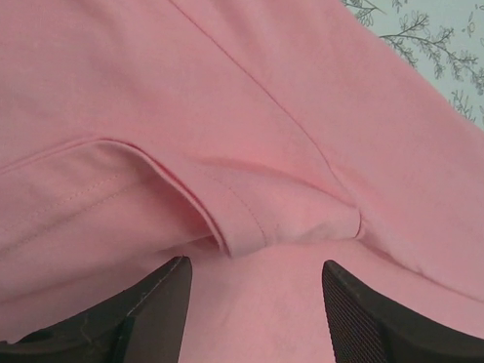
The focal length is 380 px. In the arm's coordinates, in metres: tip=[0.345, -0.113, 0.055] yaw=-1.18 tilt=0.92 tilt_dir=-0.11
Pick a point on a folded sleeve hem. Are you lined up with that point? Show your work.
Folded sleeve hem: at (235, 223)
Going straight down, the gripper lands at: (212, 253)
Offset right in the image ~ -0.003 m
Offset up in the image ~ 0.016 m
Image right, in the arm's axes = (cos(yaw), sin(yaw)) = (cos(-1.18), sin(-1.18)) = (0.381, -0.925)
Image up, in the arm's axes = (-sin(yaw), cos(yaw)) = (0.925, 0.381)
Move = offset right * image right + offset up * image up = -0.003 * (0.381, -0.925) + 0.016 * (0.925, 0.381) = (0.014, 0.009) m
Goal = tip + move = (0.345, -0.113) + (0.014, 0.009) = (0.359, -0.104) m
Distance to move = sqrt(0.014**2 + 0.009**2) = 0.017 m
Lined up (within 0.02 m)? 0.017 < 0.02, so yes
